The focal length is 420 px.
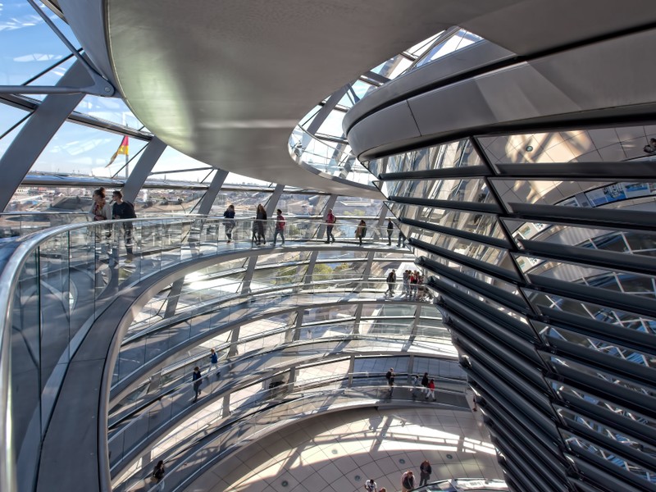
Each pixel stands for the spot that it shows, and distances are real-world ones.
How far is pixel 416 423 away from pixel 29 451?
1908 centimetres

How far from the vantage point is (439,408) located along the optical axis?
20.5m

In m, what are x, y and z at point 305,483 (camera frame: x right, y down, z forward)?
(-0.79, 8.33, 14.65)

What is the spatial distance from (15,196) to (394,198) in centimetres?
1004

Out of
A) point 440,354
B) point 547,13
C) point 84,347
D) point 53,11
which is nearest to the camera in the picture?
point 547,13

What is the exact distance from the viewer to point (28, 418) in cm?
239

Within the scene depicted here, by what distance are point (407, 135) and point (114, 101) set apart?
10.0 metres

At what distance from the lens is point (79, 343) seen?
4.62m

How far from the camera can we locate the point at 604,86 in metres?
2.32

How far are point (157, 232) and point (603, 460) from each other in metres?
9.44

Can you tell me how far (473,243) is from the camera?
5.04 metres

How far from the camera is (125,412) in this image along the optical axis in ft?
38.6

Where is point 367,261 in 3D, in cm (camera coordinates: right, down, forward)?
(228, 92, 2398)

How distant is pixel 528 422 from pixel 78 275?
21.9ft

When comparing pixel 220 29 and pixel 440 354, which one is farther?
pixel 440 354

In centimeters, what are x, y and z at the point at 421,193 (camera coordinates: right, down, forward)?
(123, -70, 553)

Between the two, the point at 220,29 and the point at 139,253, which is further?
the point at 139,253

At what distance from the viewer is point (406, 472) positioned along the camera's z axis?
590 inches

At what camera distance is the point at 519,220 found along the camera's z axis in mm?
3850

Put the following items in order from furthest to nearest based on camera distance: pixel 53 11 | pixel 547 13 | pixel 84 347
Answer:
pixel 53 11 > pixel 84 347 > pixel 547 13

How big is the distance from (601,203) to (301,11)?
272 cm

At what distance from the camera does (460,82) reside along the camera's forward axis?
304 cm

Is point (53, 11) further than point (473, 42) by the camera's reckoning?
Yes
